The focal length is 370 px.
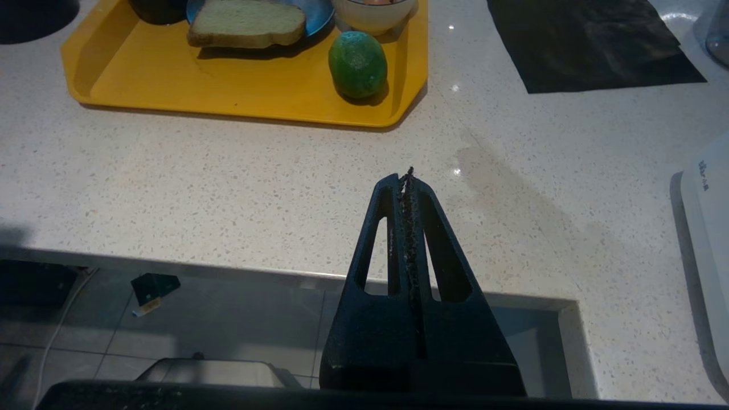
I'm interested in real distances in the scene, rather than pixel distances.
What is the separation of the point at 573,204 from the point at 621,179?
0.071 meters

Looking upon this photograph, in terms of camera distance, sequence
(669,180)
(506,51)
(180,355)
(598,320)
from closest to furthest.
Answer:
(598,320) → (669,180) → (506,51) → (180,355)

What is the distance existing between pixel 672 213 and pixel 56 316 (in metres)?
1.570

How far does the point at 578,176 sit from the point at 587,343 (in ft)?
0.582

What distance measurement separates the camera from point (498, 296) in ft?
1.061

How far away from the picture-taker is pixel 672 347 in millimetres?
300

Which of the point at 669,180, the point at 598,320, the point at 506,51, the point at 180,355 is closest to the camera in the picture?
the point at 598,320

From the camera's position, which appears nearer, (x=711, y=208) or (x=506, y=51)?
(x=711, y=208)

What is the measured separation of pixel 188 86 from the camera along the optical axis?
0.438m

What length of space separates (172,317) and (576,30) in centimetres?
128.7

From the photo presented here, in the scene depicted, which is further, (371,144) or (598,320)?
(371,144)

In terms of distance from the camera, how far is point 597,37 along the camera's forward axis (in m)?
0.516

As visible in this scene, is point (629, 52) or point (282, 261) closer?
point (282, 261)

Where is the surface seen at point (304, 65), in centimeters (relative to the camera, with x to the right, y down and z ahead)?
(-7.8, -17.9, 46.3)

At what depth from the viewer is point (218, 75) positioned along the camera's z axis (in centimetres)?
45.0

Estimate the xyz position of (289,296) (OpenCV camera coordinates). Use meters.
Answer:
(-0.255, 0.297, 1.200)

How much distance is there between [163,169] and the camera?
0.377 meters

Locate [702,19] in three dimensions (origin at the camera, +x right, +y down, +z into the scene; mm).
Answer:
(509, -282, 545)

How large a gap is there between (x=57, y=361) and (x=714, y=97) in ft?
5.387

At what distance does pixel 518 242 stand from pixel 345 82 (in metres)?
0.242

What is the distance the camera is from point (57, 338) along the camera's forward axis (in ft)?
3.689

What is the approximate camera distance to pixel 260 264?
0.328m

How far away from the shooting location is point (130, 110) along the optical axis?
1.367 ft
